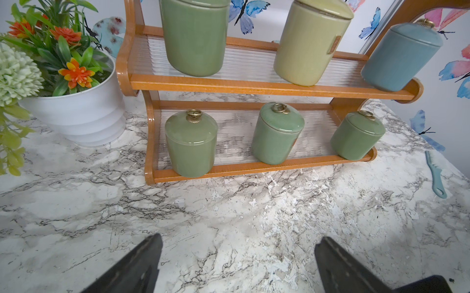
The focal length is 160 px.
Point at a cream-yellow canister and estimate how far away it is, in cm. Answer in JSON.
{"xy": [319, 19], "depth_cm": 19.0}
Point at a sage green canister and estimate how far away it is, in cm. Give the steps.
Pixel: (281, 123)
Endpoints: (269, 164), (285, 104)
Span in pixels = √((285 − 269)² + (164 − 104)²) = 62 px
Physical span ≈ 10.5 cm
Distance from the camera = focal length × physical span ÷ span in pixels = 160 × 10.5 ÷ 62 = 27.1 cm
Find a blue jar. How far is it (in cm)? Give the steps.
Pixel: (410, 44)
Endpoints: (383, 37), (419, 69)
Span in pixels = √((419 − 383)² + (69 − 37)²) = 48 px
Physical span ≈ 7.3 cm
Distance from the camera = focal length × physical span ÷ span in pixels = 160 × 7.3 ÷ 48 = 24.3 cm
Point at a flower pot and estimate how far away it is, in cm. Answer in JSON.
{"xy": [85, 115], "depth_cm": 23.5}
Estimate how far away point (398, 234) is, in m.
0.314
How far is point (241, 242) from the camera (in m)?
0.256
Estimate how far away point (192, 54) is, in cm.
18.7
